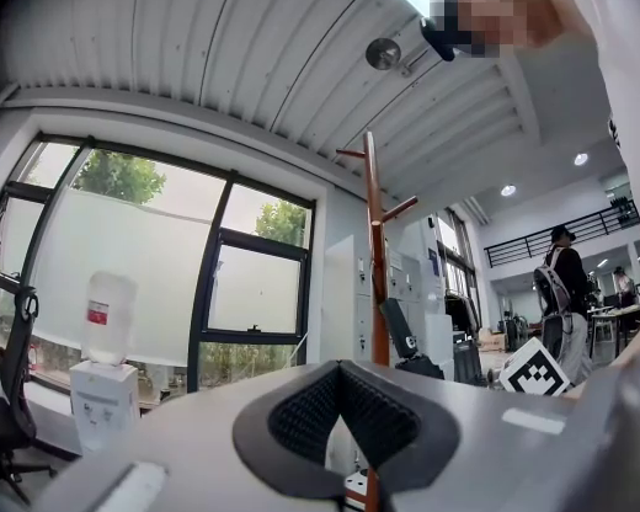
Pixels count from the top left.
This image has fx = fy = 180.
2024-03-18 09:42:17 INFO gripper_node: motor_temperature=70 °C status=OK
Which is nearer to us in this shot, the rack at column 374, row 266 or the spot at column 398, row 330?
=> the spot at column 398, row 330
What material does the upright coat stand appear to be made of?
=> Wood
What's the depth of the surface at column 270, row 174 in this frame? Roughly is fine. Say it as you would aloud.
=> one hundred eighty-six centimetres
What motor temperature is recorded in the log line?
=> 70 °C
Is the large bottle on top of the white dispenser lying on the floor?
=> No, it is not.
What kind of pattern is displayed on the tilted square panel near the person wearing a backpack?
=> A black-and-white blocky marker pattern
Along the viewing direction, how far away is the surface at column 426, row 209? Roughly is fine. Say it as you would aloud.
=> two hundred twenty-seven centimetres
